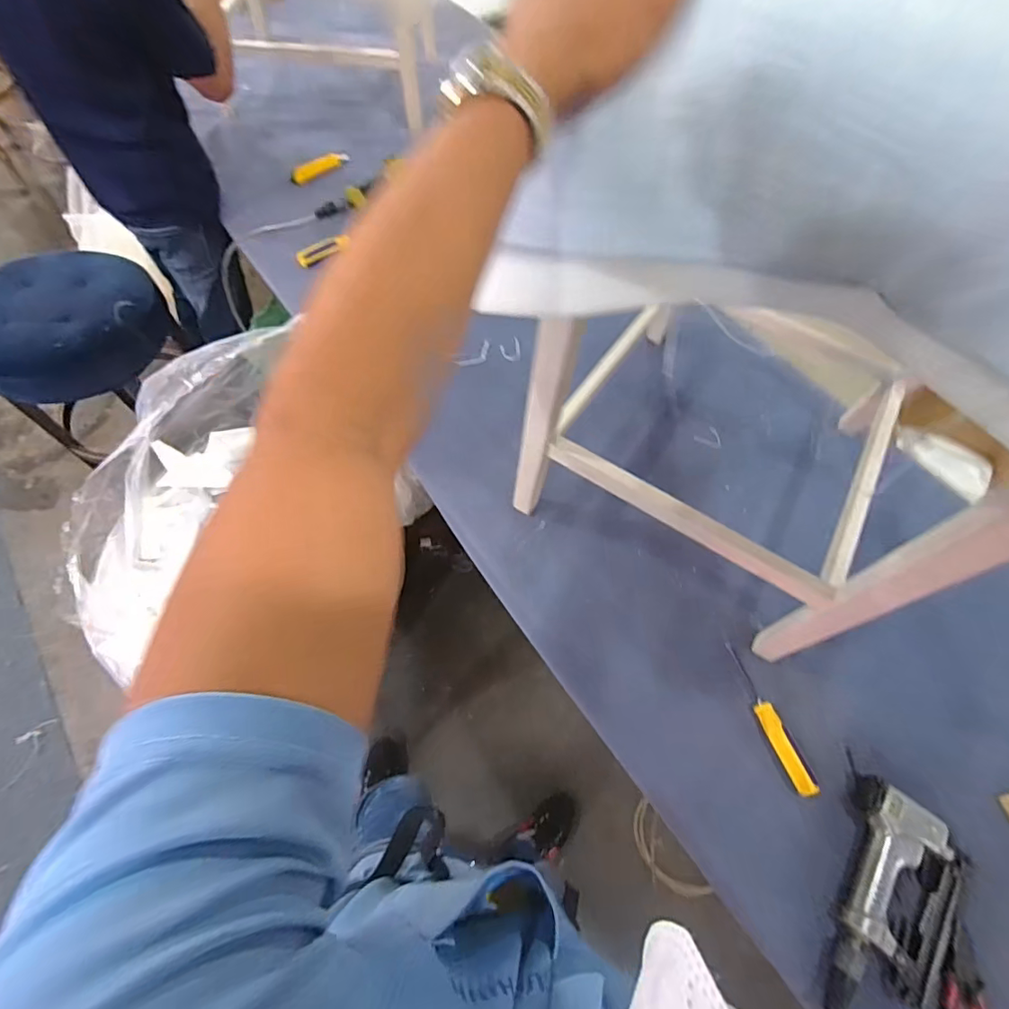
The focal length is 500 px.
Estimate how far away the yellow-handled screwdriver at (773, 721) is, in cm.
70.0
